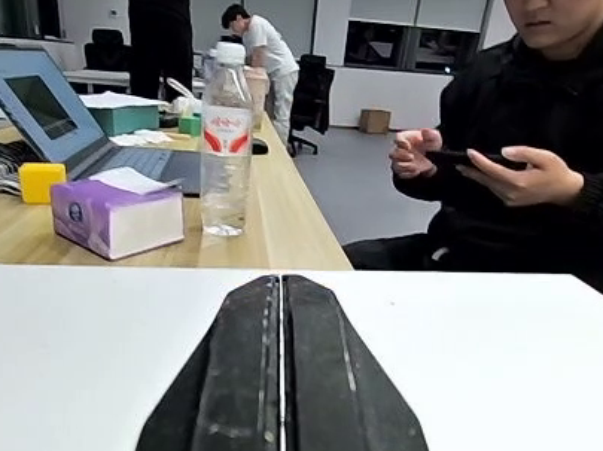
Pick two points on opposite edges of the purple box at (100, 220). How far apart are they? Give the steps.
Real span ≈ 14.8 cm
Edges: (54, 220), (183, 220)
Span in pixels = 183 − 54 = 129 px
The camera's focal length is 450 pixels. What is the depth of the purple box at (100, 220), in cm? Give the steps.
Distance from the camera = focal length × real span ÷ span in pixels = 450 × 14.8 ÷ 129 = 51.6 cm
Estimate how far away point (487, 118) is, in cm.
87.7
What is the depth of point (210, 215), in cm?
57.7
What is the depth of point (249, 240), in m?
0.595
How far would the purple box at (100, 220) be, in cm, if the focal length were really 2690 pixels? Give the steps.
Distance from the camera = focal length × real span ÷ span in pixels = 2690 × 14.8 ÷ 129 = 308.6 cm
